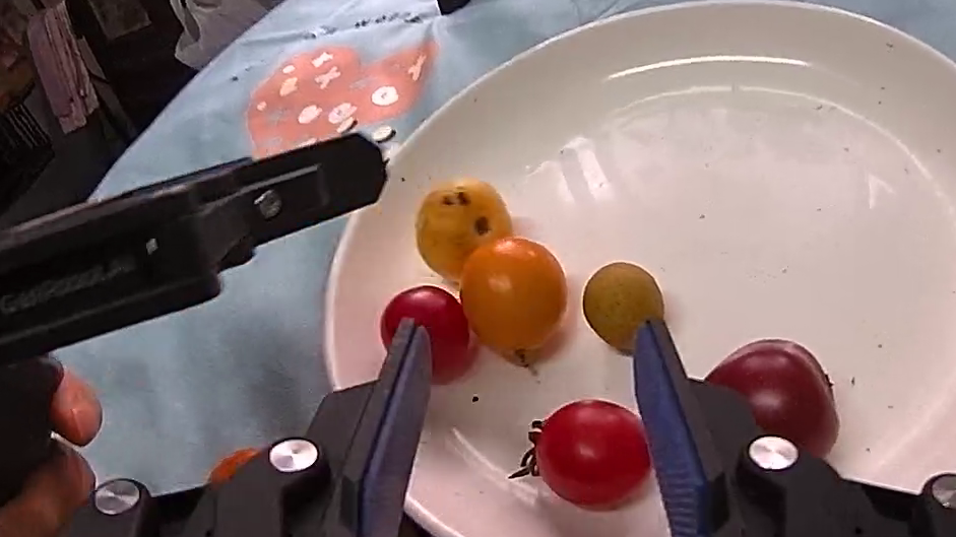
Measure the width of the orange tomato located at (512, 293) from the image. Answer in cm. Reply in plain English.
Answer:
The physical width of the orange tomato located at (512, 293) comes out to 3.7cm.
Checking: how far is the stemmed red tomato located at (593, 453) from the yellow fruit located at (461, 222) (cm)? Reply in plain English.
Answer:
The distance of the stemmed red tomato located at (593, 453) from the yellow fruit is about 10.3cm.
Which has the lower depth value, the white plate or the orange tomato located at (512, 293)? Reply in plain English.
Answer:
In the depth comparison of the white plate and the orange tomato located at (512, 293), the closer one is the orange tomato.
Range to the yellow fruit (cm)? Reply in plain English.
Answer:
The yellow fruit sits 22.7cm from the camera.
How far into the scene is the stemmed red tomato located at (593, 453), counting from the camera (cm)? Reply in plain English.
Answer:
The stemmed red tomato located at (593, 453) sits 15.1cm from the camera.
